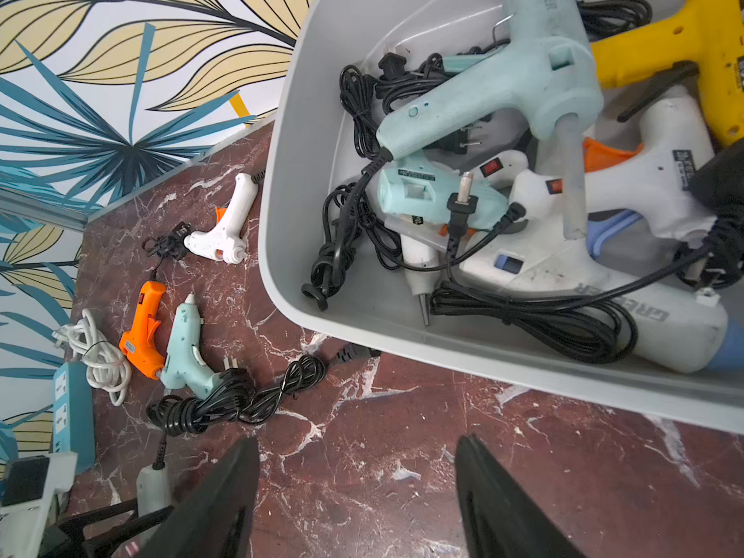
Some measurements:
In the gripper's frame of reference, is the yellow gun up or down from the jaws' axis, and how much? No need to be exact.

up 12 centimeters

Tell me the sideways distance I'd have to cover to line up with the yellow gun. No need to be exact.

right 21 centimeters

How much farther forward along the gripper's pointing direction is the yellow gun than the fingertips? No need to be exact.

about 16 centimeters

